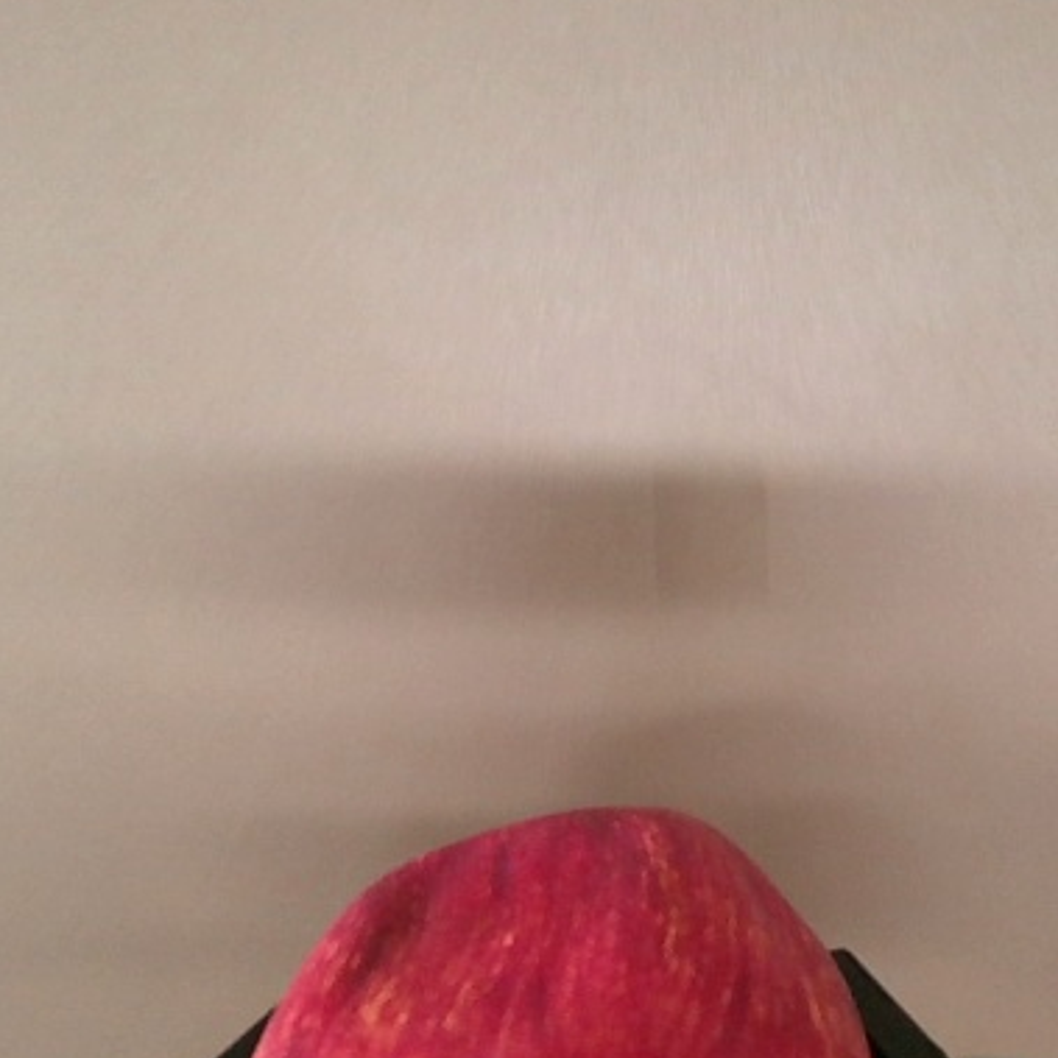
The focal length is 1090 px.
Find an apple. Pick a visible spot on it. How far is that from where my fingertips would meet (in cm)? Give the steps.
Where the fingertips would meet: pixel (599, 982), depth ≈ 16.4 cm
Apple: pixel (576, 1023), depth ≈ 8.7 cm
Forward = object depth - fingertip depth = 8.7 - 16.4 = -7.7 cm
Right of the fingertips ≈ 0.3 cm
Down from the fingertips ≈ -2.6 cm
Distance = sqrt(forward^2 + right^2 + down^2) = sqrt((-7.7)^2 + 0.3^2 + (-2.6)^2) = 8.1 cm
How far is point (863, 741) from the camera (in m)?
0.235
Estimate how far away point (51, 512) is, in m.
0.223
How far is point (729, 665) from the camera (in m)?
0.231
